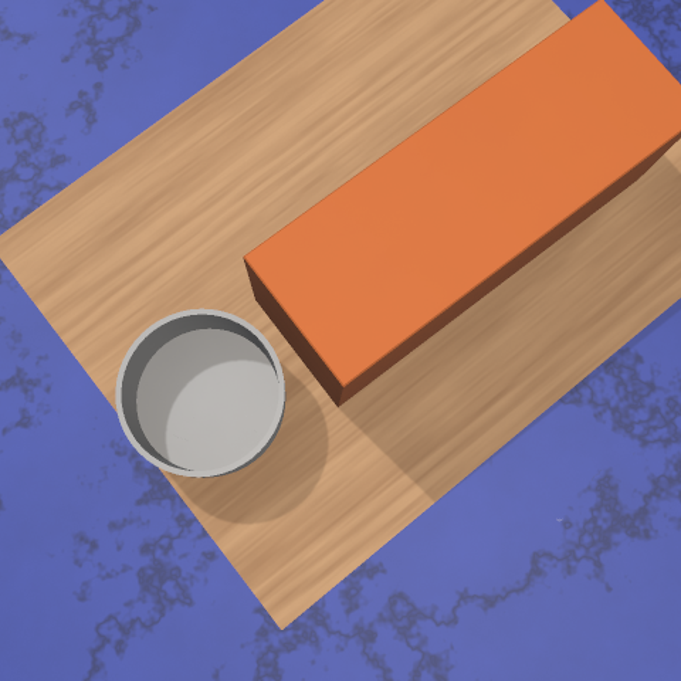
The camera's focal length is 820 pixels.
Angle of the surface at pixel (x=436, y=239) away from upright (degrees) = 90 degrees
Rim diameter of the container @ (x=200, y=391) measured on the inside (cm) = 8.0cm
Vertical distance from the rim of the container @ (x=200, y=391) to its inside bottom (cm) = 3.3cm
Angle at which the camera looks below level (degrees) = 79 degrees
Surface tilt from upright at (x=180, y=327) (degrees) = 2 degrees
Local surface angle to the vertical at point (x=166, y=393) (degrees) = 90 degrees
